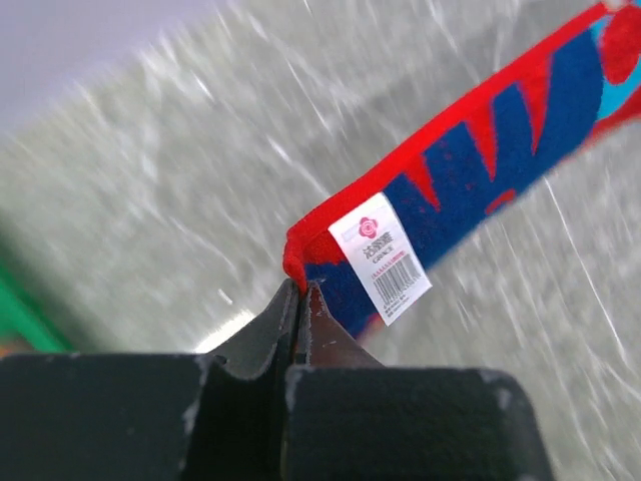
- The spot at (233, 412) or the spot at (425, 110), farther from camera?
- It's the spot at (425, 110).
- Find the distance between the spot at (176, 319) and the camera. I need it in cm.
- The depth is 37.3cm.
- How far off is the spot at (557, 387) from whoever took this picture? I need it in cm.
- The camera is 40.0cm from the spot at (557, 387).
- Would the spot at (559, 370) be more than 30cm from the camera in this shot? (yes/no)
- yes
